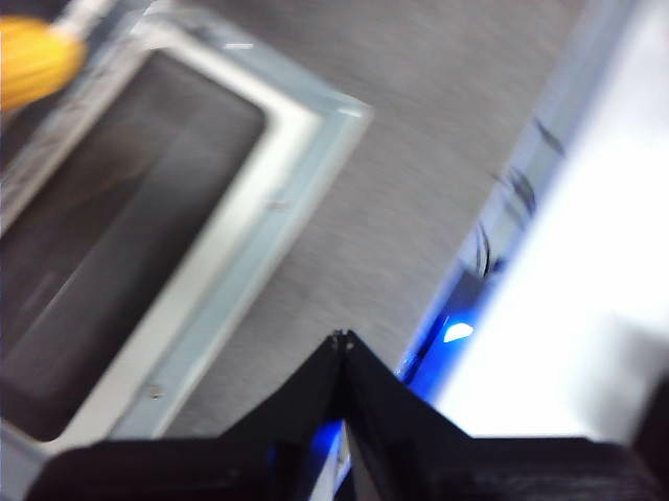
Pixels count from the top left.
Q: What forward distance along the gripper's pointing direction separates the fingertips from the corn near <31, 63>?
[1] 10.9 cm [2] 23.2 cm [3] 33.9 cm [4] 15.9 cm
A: [4]
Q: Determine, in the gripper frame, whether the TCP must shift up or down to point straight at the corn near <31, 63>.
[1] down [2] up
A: [2]
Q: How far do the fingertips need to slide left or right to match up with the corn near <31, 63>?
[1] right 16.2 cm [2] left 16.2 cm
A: [2]
